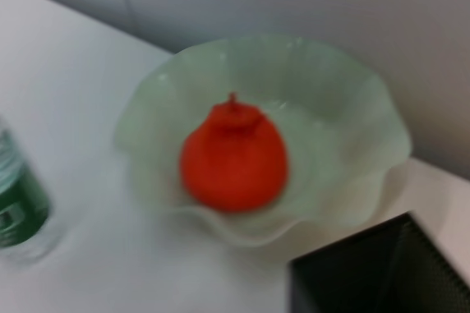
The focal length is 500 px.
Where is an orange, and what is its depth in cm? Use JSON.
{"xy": [232, 157], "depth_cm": 36.8}
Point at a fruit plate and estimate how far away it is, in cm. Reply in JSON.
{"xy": [343, 88], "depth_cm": 42.2}
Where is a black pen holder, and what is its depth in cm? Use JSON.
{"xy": [384, 278], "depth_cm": 29.6}
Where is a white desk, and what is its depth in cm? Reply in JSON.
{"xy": [31, 46], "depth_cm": 56.6}
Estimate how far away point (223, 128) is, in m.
0.369
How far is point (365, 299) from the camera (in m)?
0.310
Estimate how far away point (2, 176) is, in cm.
31.8
